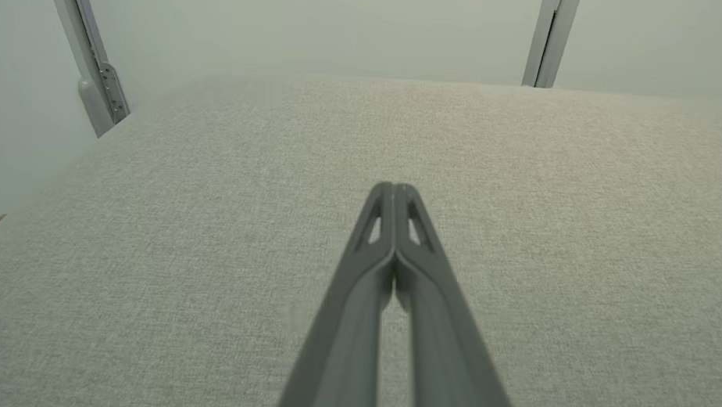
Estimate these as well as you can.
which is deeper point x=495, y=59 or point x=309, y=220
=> point x=495, y=59
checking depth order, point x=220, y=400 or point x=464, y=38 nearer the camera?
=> point x=220, y=400
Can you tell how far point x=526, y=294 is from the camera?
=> 23.2 cm
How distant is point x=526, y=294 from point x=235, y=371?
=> 17.0 cm
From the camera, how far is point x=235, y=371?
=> 20.7 cm
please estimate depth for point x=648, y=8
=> 72.3 cm
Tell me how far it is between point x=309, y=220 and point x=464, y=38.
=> 69.7 cm
